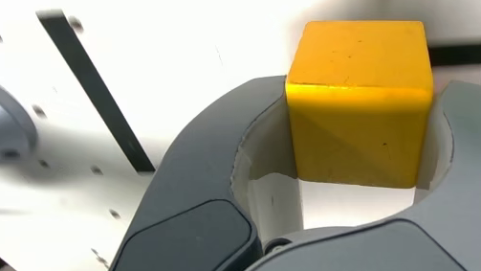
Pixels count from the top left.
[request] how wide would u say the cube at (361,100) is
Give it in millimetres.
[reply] 40 mm
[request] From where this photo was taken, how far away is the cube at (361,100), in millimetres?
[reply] 104 mm
